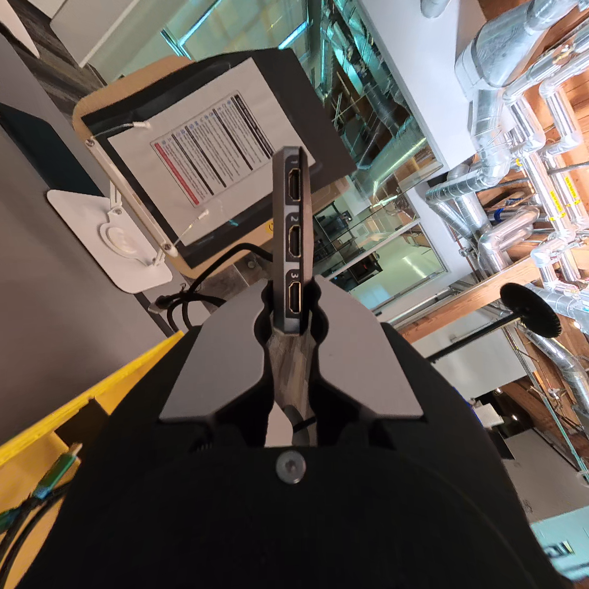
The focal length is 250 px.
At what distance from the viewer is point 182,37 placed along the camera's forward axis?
3.260 meters

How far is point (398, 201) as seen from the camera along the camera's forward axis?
3970 mm

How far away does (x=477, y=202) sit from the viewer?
296.1 cm

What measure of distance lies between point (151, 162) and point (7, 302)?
0.282 metres

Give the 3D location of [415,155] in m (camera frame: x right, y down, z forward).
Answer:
(1.913, -2.199, 3.906)

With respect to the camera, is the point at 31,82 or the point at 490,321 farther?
the point at 490,321

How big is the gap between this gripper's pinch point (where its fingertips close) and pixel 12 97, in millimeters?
750

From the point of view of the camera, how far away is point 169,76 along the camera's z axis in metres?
0.416

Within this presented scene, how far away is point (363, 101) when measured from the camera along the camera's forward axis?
4.530m

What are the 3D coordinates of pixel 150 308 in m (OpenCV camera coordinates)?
(-0.261, 0.025, 0.448)

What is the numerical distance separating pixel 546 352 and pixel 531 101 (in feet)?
9.891

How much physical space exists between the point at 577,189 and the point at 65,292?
3815mm

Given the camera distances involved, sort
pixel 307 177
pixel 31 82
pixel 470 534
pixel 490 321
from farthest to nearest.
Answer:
pixel 490 321, pixel 31 82, pixel 307 177, pixel 470 534

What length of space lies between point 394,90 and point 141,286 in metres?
3.798

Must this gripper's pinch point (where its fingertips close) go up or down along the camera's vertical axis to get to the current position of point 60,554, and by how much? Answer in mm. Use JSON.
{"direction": "down", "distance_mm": 51}

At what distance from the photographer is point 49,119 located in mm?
542

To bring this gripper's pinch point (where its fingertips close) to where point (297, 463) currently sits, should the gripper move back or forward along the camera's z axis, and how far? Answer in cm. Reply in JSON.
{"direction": "back", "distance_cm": 9.3}

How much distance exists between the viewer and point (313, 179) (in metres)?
0.474

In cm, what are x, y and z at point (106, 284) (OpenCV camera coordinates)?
(-33.5, -1.7, 44.2)

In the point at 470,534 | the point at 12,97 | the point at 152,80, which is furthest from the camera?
the point at 12,97

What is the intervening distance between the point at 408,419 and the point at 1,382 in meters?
0.403

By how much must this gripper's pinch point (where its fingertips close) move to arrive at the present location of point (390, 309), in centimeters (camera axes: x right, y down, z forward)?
(160.7, 25.7, 400.7)

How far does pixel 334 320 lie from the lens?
0.317 ft

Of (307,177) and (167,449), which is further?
(307,177)

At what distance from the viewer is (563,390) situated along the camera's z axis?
386.8 cm

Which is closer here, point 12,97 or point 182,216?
point 182,216

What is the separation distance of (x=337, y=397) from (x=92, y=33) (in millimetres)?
3837
